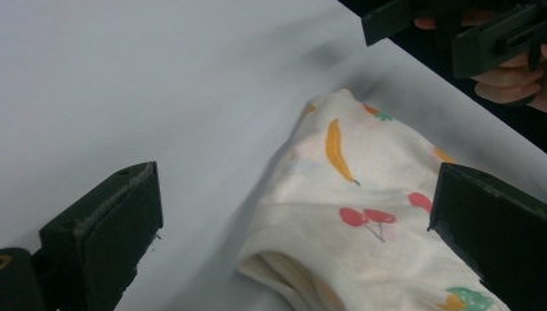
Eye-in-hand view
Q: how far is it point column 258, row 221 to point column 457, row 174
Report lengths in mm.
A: Around 80 mm
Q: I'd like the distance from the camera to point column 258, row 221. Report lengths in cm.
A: Around 13.1 cm
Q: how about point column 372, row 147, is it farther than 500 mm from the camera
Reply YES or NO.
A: NO
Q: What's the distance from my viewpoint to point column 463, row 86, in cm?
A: Around 39.4 cm
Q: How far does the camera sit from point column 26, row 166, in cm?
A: Around 12.2 cm
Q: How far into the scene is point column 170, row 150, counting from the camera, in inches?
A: Around 6.1 in
